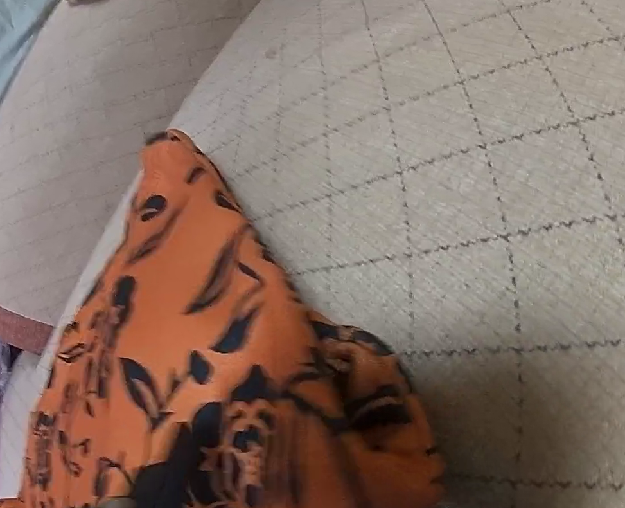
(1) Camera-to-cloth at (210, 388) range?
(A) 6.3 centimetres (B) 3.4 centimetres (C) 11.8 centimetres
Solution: C
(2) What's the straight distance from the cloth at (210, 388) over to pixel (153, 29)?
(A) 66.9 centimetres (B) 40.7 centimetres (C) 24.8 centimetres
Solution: B
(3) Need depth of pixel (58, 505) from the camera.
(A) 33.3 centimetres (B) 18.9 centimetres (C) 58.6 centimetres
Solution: B
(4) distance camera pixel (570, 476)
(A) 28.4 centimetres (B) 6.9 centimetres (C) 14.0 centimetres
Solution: B
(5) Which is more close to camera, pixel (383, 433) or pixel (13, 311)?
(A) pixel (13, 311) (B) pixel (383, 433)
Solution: B
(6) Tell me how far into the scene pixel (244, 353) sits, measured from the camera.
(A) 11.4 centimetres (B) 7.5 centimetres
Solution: A
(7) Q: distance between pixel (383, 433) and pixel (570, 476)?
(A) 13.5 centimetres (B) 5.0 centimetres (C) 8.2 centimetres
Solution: B
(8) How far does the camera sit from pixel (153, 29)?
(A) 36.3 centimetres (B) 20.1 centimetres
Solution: A
